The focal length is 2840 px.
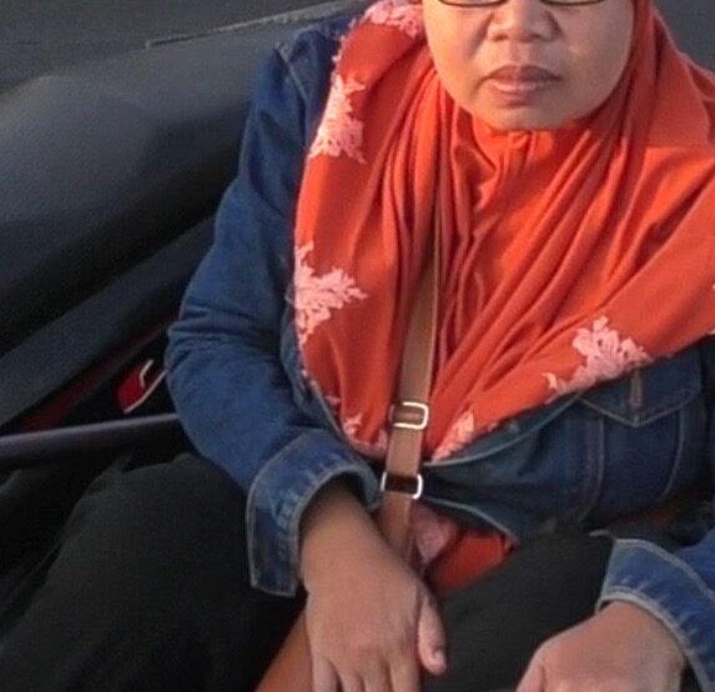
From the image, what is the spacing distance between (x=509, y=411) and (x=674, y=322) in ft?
0.51

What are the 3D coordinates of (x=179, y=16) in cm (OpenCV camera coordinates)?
(-48, -88, 759)

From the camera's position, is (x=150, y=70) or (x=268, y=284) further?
(x=150, y=70)

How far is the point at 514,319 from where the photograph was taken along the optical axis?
2373 millimetres

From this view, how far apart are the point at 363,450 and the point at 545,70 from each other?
36 centimetres

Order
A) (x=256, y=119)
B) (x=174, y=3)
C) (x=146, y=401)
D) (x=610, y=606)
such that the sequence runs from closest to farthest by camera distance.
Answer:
(x=610, y=606) → (x=256, y=119) → (x=146, y=401) → (x=174, y=3)

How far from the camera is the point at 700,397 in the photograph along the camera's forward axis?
2372 millimetres

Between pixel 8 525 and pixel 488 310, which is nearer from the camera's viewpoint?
pixel 488 310

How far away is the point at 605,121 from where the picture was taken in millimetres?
2389

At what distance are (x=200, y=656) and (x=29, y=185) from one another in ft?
2.31

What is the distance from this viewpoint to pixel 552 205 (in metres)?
2.38

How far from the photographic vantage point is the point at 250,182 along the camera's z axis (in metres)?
2.56

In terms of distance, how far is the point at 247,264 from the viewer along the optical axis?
2541mm

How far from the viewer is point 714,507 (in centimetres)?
237

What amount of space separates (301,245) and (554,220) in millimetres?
229

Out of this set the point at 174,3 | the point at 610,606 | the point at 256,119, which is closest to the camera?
the point at 610,606

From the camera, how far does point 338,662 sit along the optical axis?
2.32m

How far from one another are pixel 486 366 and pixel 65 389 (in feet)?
2.32

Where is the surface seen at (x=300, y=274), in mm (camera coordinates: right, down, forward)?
(-49, -62, 2449)

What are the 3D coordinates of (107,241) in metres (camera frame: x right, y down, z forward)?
(-0.26, -0.11, 2.97)

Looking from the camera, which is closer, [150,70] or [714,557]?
[714,557]

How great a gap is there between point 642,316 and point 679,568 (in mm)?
227

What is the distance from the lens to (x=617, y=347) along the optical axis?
2.30 metres
